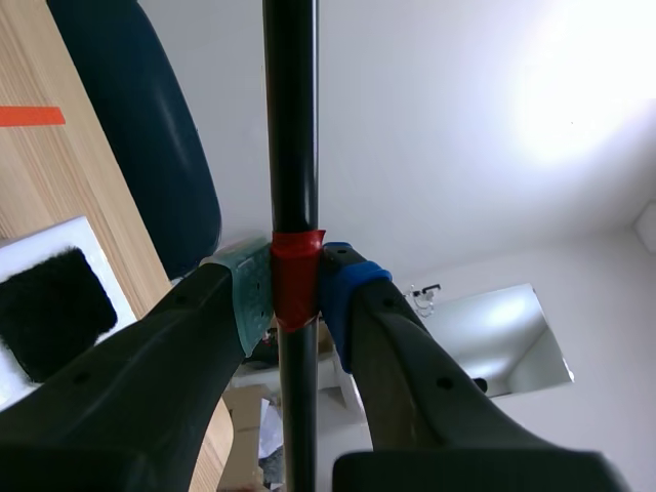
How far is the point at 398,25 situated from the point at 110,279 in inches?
45.53

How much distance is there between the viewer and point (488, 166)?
1.726m

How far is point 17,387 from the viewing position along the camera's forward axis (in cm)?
24.9

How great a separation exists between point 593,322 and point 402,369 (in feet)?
8.649

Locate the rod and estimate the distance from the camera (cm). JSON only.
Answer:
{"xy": [290, 122], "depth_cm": 10.3}

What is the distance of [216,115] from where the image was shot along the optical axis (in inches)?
52.04

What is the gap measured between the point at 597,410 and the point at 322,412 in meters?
1.469

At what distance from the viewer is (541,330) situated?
253.8 cm

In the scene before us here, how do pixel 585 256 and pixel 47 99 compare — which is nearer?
pixel 47 99

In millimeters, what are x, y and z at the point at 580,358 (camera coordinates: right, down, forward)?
(1358, 631, 2188)

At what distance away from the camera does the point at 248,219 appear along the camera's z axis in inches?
68.66

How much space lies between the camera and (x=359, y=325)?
0.308 feet

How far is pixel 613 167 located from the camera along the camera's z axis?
1.876 meters

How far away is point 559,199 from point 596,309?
736mm

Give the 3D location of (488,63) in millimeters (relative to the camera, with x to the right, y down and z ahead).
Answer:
(520, -612, 1344)

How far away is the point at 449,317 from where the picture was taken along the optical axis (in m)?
2.384

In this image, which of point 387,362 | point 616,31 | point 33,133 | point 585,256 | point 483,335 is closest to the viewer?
point 387,362

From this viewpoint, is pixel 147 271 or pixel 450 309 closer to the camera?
pixel 147 271
